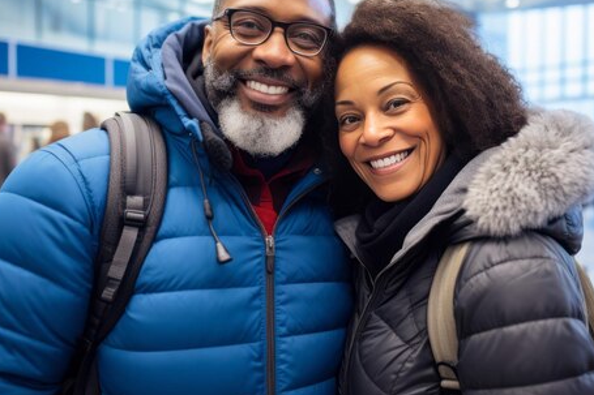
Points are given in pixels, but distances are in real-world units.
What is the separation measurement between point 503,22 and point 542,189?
19652mm

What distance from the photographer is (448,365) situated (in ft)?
3.54

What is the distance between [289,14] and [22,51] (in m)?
10.4

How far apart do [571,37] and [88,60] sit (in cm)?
1805

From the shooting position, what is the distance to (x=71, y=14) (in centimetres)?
1095

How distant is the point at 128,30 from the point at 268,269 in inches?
488

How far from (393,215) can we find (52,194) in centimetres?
89

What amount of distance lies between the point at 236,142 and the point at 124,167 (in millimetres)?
310

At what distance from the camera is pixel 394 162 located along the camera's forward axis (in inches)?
52.1

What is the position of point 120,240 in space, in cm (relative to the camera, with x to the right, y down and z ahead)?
(-43, 10, 115)

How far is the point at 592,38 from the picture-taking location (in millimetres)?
17664

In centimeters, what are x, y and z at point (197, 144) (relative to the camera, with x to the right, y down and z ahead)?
(-27, -15, 127)

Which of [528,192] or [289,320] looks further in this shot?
[289,320]

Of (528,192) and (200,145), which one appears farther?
(200,145)

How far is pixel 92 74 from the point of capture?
35.2ft

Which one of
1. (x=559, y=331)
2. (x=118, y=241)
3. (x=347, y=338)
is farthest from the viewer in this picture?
(x=347, y=338)

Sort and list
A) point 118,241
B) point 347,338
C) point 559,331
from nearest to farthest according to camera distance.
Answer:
point 559,331
point 118,241
point 347,338

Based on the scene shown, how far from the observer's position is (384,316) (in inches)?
48.0

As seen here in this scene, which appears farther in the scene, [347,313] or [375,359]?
[347,313]

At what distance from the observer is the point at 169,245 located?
1.19 metres

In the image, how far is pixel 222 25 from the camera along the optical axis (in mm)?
1428

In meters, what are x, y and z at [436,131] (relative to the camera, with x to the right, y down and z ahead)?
(0.41, -0.20, 1.34)

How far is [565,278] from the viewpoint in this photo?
3.29 feet
